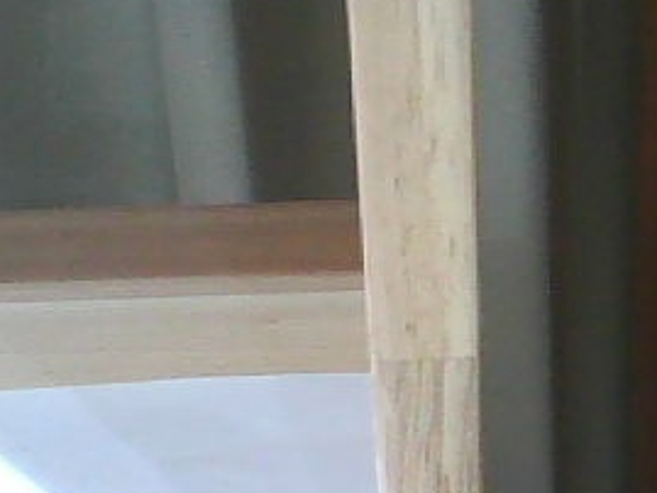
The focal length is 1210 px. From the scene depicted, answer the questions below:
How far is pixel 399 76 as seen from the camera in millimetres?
117

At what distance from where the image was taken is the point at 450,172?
0.392ft

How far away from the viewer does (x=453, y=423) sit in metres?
0.125

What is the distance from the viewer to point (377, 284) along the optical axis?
121mm

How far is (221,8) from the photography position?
543 mm

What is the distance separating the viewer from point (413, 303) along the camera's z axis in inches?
4.80

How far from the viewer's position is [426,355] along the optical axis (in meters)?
0.123
